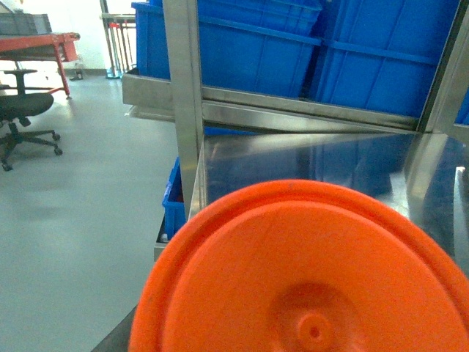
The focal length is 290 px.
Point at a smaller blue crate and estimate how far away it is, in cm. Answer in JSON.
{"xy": [292, 16], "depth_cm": 72.6}
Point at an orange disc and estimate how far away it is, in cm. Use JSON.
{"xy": [289, 265], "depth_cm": 7.8}
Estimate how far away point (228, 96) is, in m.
0.73
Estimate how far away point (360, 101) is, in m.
0.79
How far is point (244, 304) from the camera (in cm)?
7.5
